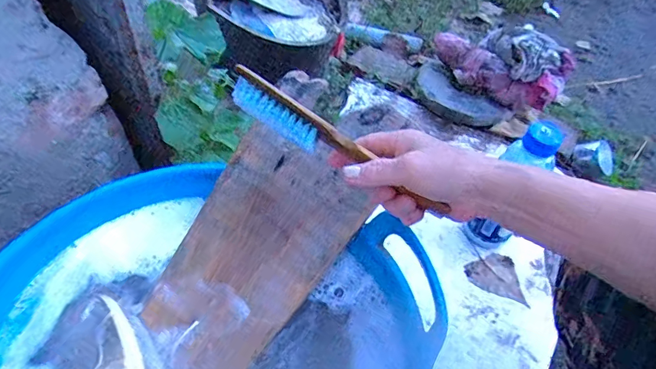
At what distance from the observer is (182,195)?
490 mm

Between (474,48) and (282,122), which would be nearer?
(282,122)

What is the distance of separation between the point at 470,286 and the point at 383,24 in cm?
70.9

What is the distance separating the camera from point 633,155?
918mm

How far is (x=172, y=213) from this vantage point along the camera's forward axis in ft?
1.590

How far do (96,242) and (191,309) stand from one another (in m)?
0.132

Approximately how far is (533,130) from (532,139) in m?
0.012

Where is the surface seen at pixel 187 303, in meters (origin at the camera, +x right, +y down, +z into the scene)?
(-0.137, 0.115, 0.428)

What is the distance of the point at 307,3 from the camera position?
786 mm

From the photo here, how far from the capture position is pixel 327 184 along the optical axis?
0.438m

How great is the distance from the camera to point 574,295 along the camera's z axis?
363 millimetres

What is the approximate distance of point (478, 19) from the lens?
1214 mm

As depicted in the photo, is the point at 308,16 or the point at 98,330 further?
the point at 308,16

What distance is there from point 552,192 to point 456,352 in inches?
12.80

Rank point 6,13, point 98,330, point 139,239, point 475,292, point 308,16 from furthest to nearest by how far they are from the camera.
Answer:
point 308,16
point 475,292
point 139,239
point 98,330
point 6,13

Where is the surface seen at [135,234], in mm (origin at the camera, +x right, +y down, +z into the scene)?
(-208, 54, 475)

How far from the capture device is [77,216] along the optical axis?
45.7cm

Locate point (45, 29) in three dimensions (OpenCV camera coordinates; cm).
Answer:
(-24.8, -13.6, 38.7)

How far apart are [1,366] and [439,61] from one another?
0.855m

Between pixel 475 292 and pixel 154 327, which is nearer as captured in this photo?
pixel 154 327

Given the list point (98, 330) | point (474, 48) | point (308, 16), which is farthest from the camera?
point (474, 48)

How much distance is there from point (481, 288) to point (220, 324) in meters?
0.387

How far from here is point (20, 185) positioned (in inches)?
16.49
